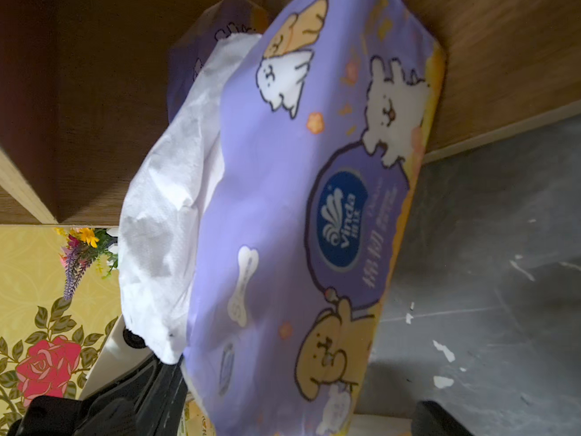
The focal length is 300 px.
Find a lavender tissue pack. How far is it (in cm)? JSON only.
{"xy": [332, 93], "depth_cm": 8.7}
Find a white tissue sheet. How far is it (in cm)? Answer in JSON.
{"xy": [172, 187], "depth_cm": 12.7}
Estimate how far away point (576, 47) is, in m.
0.086
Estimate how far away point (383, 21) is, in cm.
9.6
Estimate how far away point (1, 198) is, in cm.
22.3
